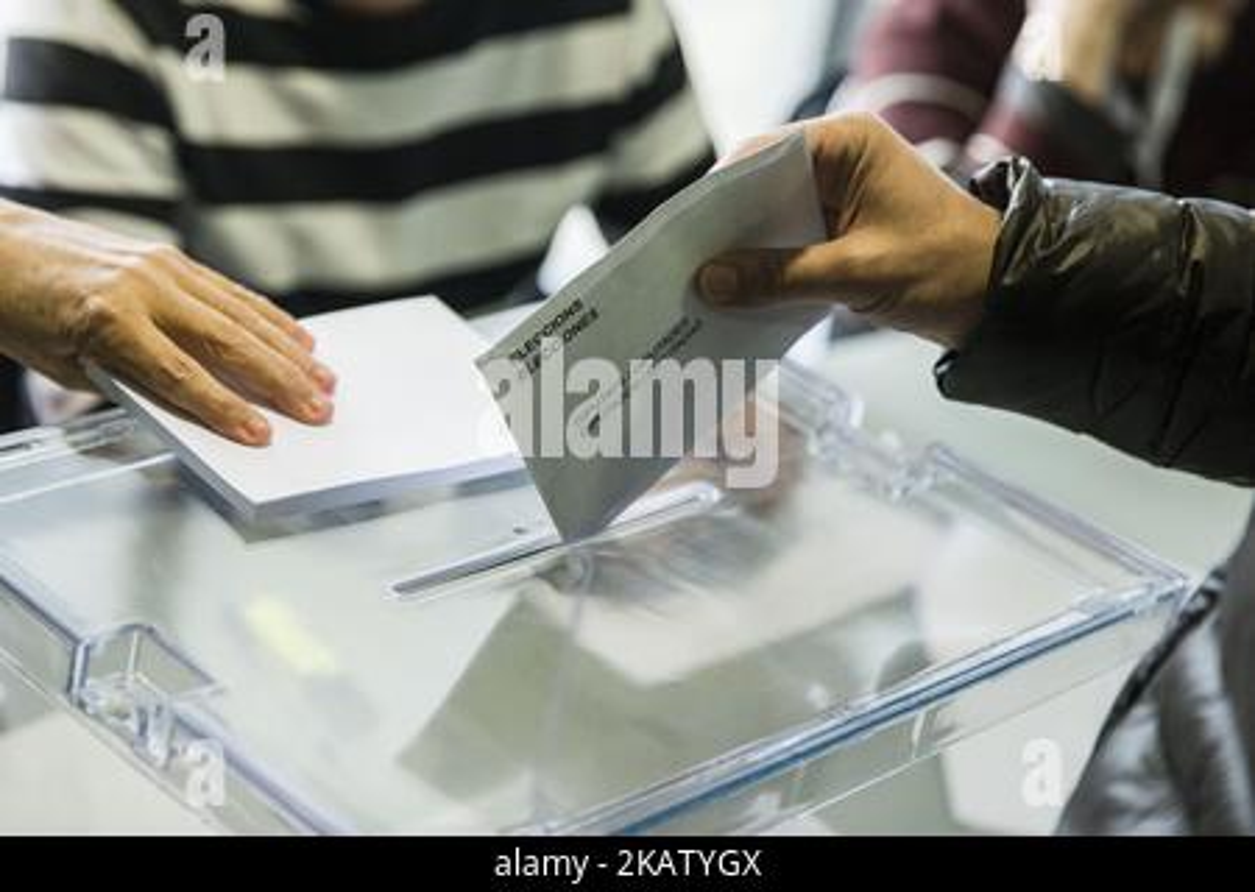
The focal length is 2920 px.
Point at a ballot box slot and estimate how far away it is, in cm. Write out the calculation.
Pixel: (553, 547)
Edges: (389, 595), (720, 491)
Span in pixels = √((720 - 389)² + (595 - 491)²) = 347 px
Real span ≈ 18.5 cm
Distance = focal length × real span / span in pixels = 2920 × 18.5 / 347 = 155.7 cm
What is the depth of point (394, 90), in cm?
207.0
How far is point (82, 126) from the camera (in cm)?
192.5
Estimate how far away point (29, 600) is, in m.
1.44
